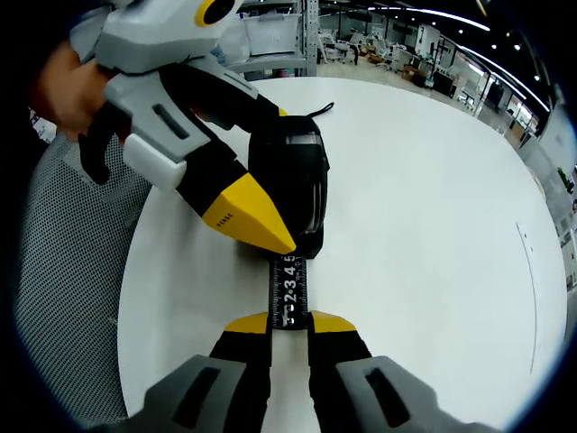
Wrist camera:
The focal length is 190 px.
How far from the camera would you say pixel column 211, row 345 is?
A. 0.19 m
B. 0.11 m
B
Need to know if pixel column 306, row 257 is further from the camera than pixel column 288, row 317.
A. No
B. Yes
B
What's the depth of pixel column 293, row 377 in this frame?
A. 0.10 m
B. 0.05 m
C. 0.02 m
A
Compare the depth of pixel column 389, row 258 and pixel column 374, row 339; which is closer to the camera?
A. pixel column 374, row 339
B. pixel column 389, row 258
A
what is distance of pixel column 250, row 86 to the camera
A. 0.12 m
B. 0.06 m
A
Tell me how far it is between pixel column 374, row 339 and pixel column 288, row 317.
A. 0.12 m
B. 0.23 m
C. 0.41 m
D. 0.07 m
D
